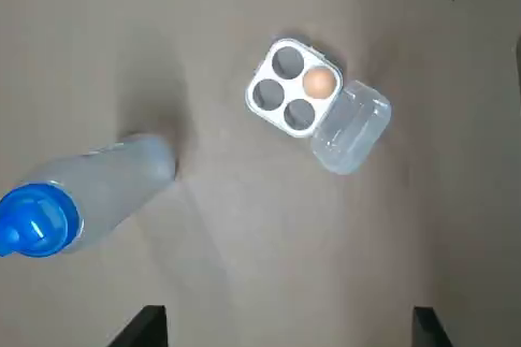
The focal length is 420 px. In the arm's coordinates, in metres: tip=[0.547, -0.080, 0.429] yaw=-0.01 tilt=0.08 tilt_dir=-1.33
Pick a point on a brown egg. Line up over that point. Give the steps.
Brown egg: at (318, 80)
Spot straight below the gripper: (307, 152)
Error right in the picture ≈ 0.014 m
Error up in the picture ≈ 0.096 m
Picture right, in the arm's axes = (cos(yaw), sin(yaw)) = (cos(-0.01), sin(-0.01)) = (1.000, -0.010)
Picture up, in the arm's axes = (-sin(yaw), cos(yaw)) = (0.010, 1.000)
Move = error right × picture right + error up × picture up = 0.014 × (1.000, -0.010) + 0.096 × (0.010, 1.000) = (0.015, 0.096) m
New position = tip + move = (0.547, -0.080) + (0.015, 0.096) = (0.562, 0.016) m
Distance to move = √(0.015² + 0.096²) = 0.097 m
Lined up to begin with (within 0.02 m)? 0.097 ≥ 0.02, so no
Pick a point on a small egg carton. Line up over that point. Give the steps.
Small egg carton: at (277, 97)
Spot straight below the gripper: (307, 152)
Error right in the picture ≈ -0.039 m
Error up in the picture ≈ 0.075 m
Picture right, in the arm's axes = (cos(yaw), sin(yaw)) = (cos(-0.01), sin(-0.01)) = (1.000, -0.010)
Picture up, in the arm's axes = (-sin(yaw), cos(yaw)) = (0.010, 1.000)
Move = error right × picture right + error up × picture up = -0.039 × (1.000, -0.010) + 0.075 × (0.010, 1.000) = (-0.038, 0.075) m
New position = tip + move = (0.547, -0.080) + (-0.038, 0.075) = (0.509, -0.005) m
Distance to move = √((-0.038)² + 0.075²) = 0.084 m
Lined up to begin with (within 0.02 m)? 0.084 ≥ 0.02, so no
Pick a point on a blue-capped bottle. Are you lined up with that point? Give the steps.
Blue-capped bottle: at (72, 199)
Spot straight below the gripper: (307, 152)
Error right in the picture ≈ -0.198 m
Error up in the picture ≈ -0.008 m
Picture right, in the arm's axes = (cos(yaw), sin(yaw)) = (cos(-0.01), sin(-0.01)) = (1.000, -0.010)
Picture up, in the arm's axes = (-sin(yaw), cos(yaw)) = (0.010, 1.000)
Move = error right × picture right + error up × picture up = -0.198 × (1.000, -0.010) + (-0.008) × (0.010, 1.000) = (-0.198, -0.006) m
New position = tip + move = (0.547, -0.080) + (-0.198, -0.006) = (0.349, -0.086) m
Distance to move = √((-0.198)² + (-0.006)²) = 0.198 m
Lined up (within 0.02 m)? 0.198 ≥ 0.02, so no
